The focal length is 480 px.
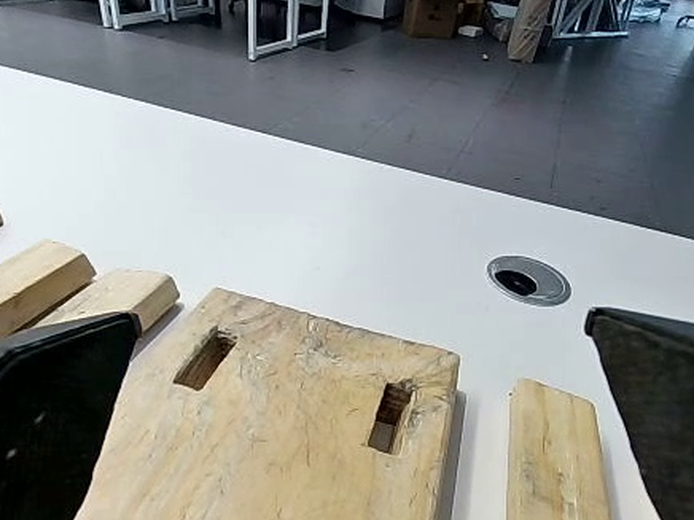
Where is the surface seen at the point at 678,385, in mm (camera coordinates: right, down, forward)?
(47, 18, 66)

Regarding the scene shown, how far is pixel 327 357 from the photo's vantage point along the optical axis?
224mm

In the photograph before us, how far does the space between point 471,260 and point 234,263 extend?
0.551 feet

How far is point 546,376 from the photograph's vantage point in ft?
0.849

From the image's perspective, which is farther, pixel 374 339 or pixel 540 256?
pixel 540 256

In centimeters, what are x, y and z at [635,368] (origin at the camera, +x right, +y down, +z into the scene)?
(4.7, 1.8, 7.6)

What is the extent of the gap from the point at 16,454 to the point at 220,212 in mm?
327

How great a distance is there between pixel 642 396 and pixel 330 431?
135 mm

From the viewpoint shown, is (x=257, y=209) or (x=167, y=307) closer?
(x=167, y=307)

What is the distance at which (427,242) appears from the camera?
0.365 m

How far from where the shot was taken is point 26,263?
0.276 metres

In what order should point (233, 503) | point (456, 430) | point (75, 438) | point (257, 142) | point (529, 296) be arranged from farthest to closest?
point (257, 142) > point (529, 296) > point (456, 430) > point (233, 503) > point (75, 438)

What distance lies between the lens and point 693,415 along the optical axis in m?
0.063

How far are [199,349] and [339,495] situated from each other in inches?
3.82

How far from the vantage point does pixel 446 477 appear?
0.667 feet

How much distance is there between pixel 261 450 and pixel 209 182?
0.940ft

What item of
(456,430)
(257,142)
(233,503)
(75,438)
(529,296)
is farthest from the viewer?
(257,142)

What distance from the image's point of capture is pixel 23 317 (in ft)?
0.855

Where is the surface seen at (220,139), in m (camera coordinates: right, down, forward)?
(-0.125, -0.119, 0.494)

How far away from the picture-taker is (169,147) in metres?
0.470

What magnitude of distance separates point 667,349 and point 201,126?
514mm

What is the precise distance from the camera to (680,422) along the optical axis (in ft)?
0.216

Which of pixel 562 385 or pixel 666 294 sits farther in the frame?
pixel 666 294
